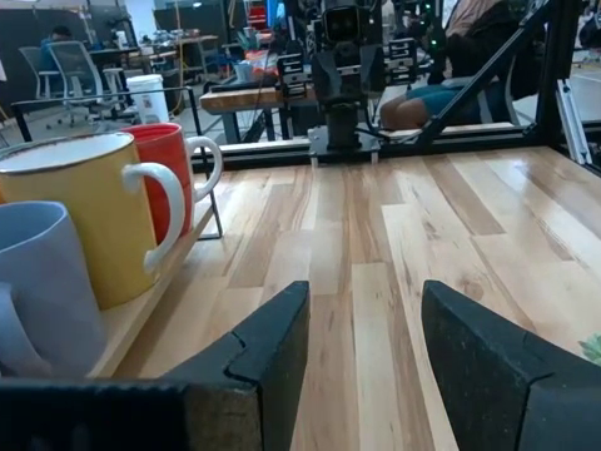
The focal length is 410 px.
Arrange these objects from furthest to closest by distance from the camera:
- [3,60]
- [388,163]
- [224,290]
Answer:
1. [3,60]
2. [388,163]
3. [224,290]

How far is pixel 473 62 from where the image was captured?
1.92m

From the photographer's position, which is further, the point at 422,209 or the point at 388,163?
the point at 388,163

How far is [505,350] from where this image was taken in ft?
0.21

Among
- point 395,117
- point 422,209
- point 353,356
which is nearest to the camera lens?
point 353,356

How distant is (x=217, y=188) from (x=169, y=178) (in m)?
0.39

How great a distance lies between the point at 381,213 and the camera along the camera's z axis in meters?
0.53

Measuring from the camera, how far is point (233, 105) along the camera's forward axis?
1.80 metres

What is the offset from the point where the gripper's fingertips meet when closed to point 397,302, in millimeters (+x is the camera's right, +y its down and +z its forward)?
(68, 49, 249)

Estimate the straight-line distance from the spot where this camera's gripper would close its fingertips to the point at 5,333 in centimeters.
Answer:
17.7

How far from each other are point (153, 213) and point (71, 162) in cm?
12.5

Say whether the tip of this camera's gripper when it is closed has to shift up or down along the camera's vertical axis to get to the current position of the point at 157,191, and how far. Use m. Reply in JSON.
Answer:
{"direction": "up", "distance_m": 0.052}

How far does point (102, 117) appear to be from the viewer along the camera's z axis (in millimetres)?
5527

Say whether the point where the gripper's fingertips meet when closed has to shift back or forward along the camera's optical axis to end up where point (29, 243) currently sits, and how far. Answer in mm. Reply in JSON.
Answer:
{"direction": "forward", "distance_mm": 110}

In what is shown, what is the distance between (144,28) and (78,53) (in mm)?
763

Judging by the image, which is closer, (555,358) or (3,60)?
(555,358)

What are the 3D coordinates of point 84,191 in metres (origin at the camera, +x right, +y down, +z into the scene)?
(-0.144, -0.023, 0.283)

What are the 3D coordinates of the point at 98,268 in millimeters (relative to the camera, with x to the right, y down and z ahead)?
(-148, 32, 311)

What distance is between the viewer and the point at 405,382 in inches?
10.93

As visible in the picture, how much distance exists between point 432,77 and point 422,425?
2.10m

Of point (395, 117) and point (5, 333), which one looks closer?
point (5, 333)

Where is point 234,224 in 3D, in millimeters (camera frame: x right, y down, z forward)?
(-86, -1, 548)

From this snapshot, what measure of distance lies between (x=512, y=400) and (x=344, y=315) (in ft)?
0.97

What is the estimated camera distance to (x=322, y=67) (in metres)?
0.51

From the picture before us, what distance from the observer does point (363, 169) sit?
2.249 feet

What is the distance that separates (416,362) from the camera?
292mm

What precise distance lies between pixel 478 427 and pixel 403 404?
209 millimetres
